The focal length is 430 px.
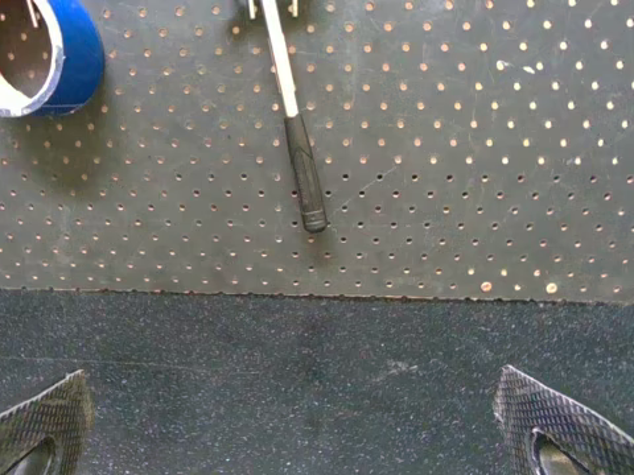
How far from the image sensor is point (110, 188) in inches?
13.59

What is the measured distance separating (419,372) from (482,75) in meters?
0.207

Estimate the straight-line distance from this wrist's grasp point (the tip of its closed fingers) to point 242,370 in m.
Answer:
0.220

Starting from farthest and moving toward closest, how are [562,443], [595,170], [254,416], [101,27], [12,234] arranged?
[12,234] → [595,170] → [101,27] → [254,416] → [562,443]

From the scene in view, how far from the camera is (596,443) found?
0.072 m

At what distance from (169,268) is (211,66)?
173 mm

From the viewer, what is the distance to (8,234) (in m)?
0.365

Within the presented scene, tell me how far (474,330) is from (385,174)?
13.9cm

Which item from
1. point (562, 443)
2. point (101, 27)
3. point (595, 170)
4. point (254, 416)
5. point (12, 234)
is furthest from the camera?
point (12, 234)

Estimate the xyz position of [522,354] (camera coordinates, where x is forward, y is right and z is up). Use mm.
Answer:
(319, 148, -84)

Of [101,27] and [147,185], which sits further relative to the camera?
[147,185]

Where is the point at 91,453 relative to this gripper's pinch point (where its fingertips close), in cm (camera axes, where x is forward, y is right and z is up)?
(14.8, -12.8, -9.7)

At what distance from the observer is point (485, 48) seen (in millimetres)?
290

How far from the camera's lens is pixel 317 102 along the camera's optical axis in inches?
12.23

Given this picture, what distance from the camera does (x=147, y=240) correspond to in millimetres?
363

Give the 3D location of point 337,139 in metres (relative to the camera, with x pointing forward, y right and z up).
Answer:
(0.321, 0.015, 0.072)

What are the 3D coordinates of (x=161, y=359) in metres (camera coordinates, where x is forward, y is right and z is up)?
(0.313, -0.115, -0.090)

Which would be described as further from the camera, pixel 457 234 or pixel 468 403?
pixel 457 234

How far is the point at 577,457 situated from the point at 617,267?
33.7 cm

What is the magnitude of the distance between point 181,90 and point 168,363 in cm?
20.0

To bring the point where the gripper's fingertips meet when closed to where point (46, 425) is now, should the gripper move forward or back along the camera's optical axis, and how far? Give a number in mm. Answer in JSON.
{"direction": "back", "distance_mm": 23}

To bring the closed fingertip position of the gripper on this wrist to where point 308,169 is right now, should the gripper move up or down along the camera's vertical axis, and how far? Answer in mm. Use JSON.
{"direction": "up", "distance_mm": 83}

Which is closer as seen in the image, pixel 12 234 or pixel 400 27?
pixel 400 27

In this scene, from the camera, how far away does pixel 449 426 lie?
0.870 feet

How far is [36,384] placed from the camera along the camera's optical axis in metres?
0.286

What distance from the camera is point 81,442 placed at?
0.089 m

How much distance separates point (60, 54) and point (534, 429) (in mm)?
301
